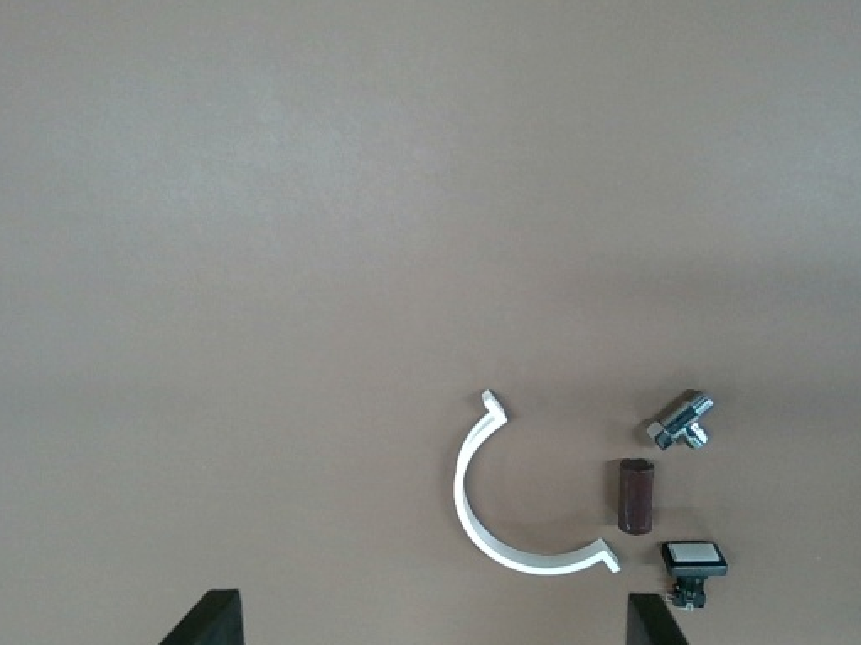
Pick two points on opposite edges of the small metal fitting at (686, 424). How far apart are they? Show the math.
Real span: about 5.8 cm
Endpoints: (663, 448), (712, 399)
Span in the image = sqrt((712 - 663)^2 + (448 - 399)^2) = 69 px
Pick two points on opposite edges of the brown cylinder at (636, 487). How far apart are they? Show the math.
Real span: about 6.5 cm
Endpoints: (636, 458), (636, 533)
Span in the image = 533 - 458 = 75 px
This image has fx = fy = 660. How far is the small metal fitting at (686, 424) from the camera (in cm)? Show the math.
Distance = focal length * real span / span in the image = 660 * 5.8 / 69 = 55.5 cm
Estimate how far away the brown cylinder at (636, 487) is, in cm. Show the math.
Distance = focal length * real span / span in the image = 660 * 6.5 / 75 = 57.2 cm
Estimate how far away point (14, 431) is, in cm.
58.8
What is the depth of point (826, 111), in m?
0.503
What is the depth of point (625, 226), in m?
0.530
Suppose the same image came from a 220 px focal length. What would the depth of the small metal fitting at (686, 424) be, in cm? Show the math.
Distance = focal length * real span / span in the image = 220 * 5.8 / 69 = 18.5 cm
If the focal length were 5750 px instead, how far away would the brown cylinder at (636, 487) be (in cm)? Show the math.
Distance = focal length * real span / span in the image = 5750 * 6.5 / 75 = 498.3 cm
